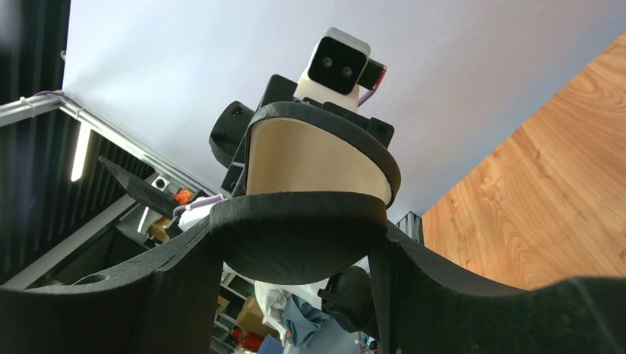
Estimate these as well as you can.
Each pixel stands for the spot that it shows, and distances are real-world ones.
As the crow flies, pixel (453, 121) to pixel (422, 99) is 3.1 inches.
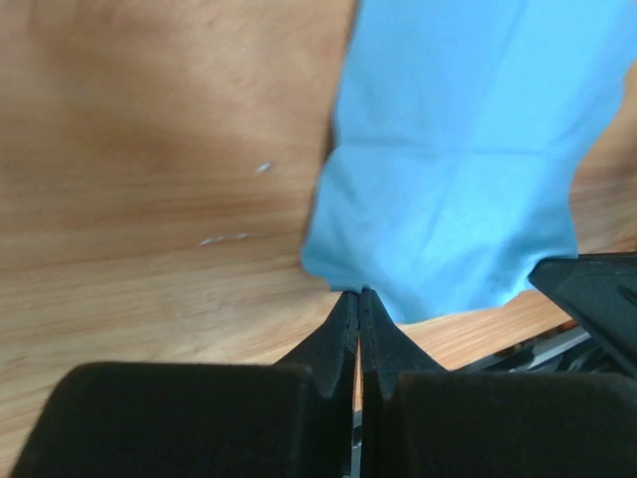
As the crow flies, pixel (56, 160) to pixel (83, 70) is 0.8 inches.
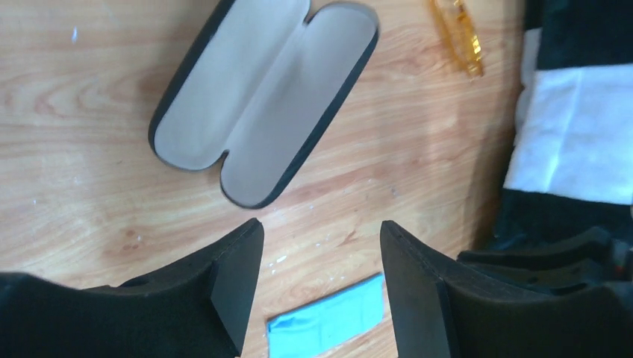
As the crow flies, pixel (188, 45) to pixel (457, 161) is 12.4 inches.
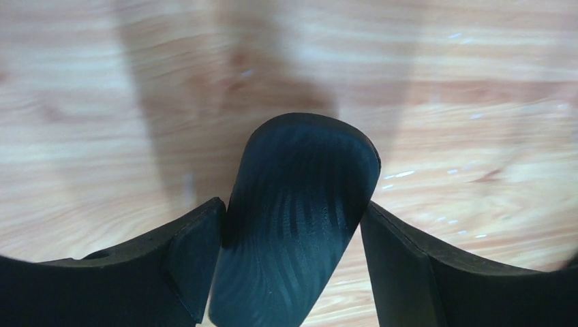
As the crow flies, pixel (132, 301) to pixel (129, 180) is 3.6 inches.
